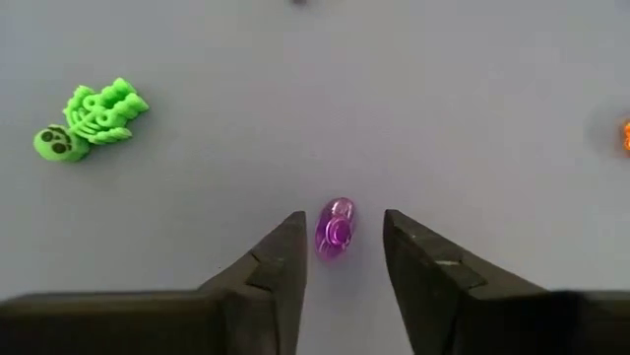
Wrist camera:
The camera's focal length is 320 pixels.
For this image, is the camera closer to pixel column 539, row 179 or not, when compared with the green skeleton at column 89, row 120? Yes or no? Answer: no
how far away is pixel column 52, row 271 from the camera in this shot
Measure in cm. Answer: about 11.0 cm
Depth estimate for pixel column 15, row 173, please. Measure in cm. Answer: about 11.0 cm
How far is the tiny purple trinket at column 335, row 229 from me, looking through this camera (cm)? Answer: about 12.0 cm
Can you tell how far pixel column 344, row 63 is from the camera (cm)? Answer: about 12.9 cm
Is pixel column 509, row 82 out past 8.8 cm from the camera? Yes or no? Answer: yes
